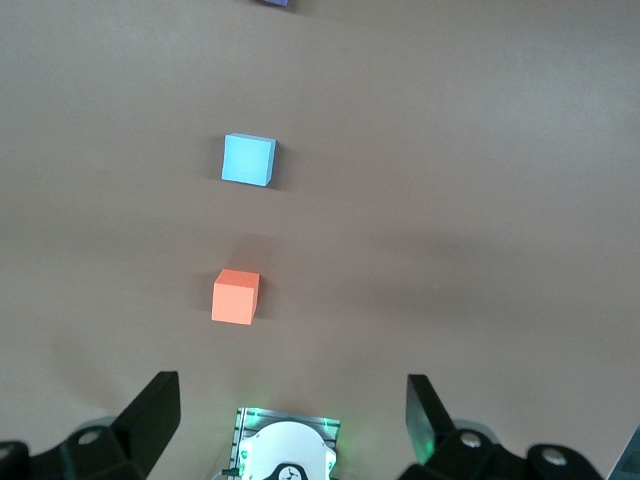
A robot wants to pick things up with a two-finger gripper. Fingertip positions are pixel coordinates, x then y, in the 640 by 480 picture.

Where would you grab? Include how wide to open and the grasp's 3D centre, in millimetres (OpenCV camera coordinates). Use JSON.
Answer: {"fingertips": [[211, 292], [262, 298]], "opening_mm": 80, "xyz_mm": [-135, 85, 610]}

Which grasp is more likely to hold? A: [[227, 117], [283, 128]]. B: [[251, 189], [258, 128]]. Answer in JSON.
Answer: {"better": "B", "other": "misses"}

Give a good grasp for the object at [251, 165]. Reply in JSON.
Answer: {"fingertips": [[221, 153], [278, 163]]}

